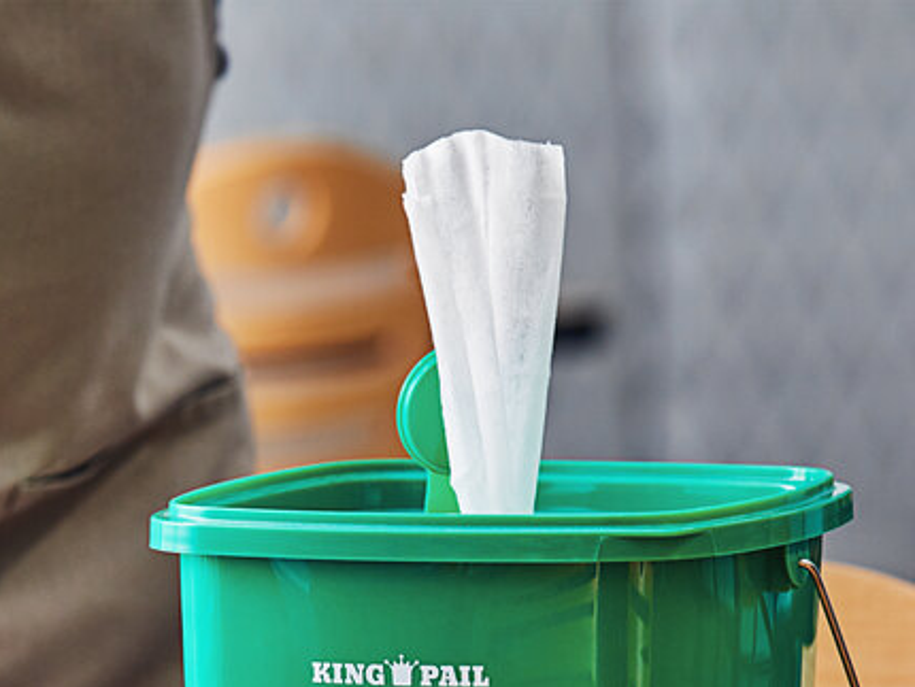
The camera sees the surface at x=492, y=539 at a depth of 943 mm.
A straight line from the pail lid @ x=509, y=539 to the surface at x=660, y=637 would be 58 mm long.
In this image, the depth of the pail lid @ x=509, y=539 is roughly 942 mm.
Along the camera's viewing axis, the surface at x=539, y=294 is 980 mm out.
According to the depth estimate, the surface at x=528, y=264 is 975 mm from the camera.
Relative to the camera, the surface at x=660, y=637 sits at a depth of 953 mm.
